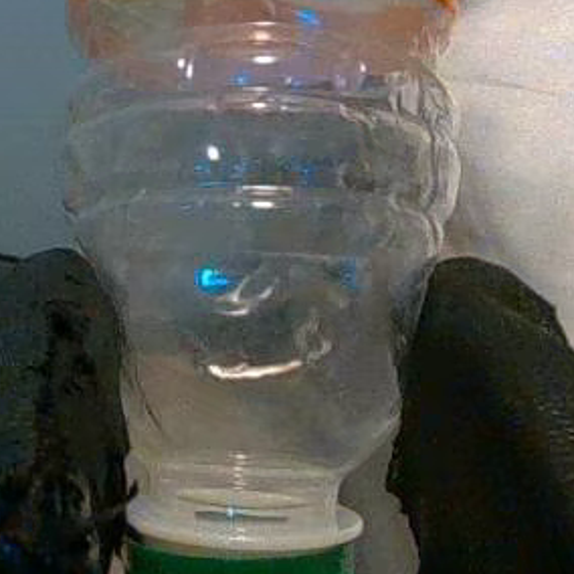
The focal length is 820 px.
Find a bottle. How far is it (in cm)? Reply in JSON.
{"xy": [263, 164], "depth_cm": 8.6}
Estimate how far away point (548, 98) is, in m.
0.440
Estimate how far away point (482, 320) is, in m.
0.078
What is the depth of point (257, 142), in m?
0.086
